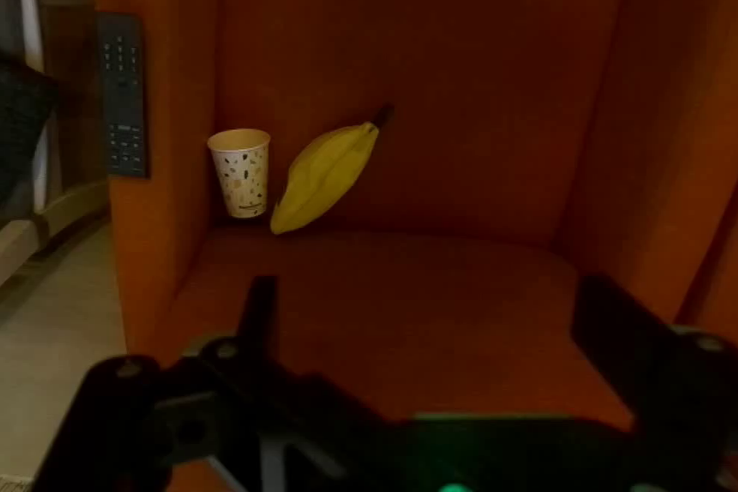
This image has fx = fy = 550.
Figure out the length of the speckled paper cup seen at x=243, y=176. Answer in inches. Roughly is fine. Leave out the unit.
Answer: 5
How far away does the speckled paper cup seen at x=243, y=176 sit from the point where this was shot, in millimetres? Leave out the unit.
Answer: 771
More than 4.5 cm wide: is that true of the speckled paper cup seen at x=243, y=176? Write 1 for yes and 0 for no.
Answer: 1
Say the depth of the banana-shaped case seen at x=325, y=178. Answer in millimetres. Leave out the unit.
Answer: 771
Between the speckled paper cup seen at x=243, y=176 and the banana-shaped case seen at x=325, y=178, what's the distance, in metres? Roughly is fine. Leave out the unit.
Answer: 0.11
